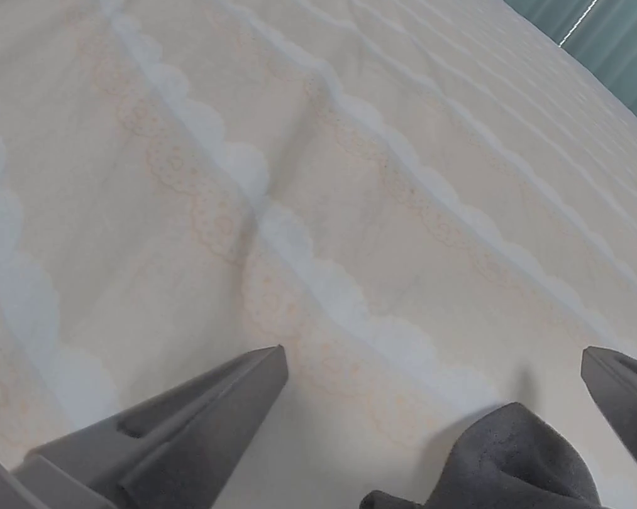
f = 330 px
Q1. How far back from the lens is the spot at <155, 269>? Use centimeters.
A1. I'd estimate 9.4cm.

Q2. What is the distance between the camera and the spot at <292, 371>? Use centimeters.
A2. It's roughly 9.2cm from the lens.

Q3. Is it the spot at <332, 469> or the spot at <210, 141> that's farther from the camera?
A3. The spot at <210, 141>, I'd say.

